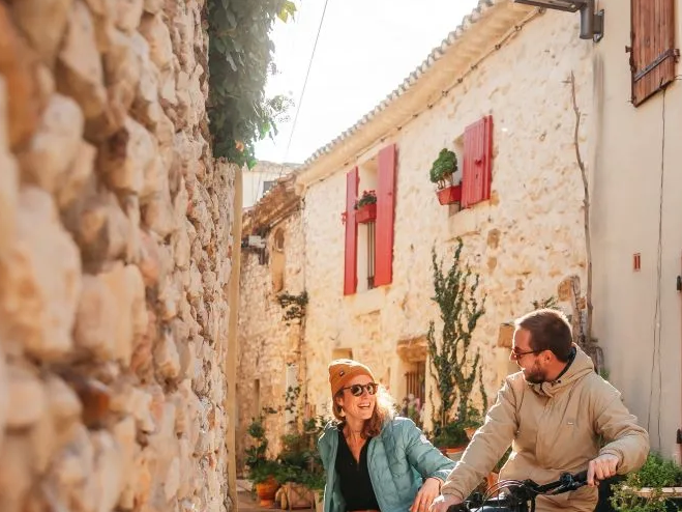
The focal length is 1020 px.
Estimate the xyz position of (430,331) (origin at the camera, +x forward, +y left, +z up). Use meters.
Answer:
(10.57, -0.92, -0.79)

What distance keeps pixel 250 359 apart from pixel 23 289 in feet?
57.5

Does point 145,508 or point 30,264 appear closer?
point 30,264

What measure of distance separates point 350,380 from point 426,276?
6.85m

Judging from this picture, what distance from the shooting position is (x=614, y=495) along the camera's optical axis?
491 centimetres

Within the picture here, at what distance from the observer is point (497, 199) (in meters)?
9.69

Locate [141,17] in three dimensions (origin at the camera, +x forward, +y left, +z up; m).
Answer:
(2.03, 0.39, 0.46)

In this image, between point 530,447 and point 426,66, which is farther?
point 426,66

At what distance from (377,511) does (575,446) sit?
3.01 feet

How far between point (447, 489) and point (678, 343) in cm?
354

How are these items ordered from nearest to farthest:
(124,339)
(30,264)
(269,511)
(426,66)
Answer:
(30,264) → (124,339) → (426,66) → (269,511)

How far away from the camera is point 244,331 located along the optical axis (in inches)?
765

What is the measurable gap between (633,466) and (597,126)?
192 inches

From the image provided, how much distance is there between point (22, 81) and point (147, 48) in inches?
30.6

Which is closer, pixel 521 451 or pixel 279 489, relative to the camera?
pixel 521 451

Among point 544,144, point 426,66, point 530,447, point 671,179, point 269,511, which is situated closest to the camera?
point 530,447

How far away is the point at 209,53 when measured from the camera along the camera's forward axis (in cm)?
355

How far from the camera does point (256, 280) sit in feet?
62.5

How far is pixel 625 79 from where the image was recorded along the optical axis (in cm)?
781

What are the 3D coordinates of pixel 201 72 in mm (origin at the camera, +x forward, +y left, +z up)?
(3260, 437, 566)

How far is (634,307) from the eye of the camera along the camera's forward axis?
7.43 m

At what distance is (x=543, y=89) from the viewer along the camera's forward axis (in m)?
9.04

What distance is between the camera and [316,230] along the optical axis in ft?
52.3
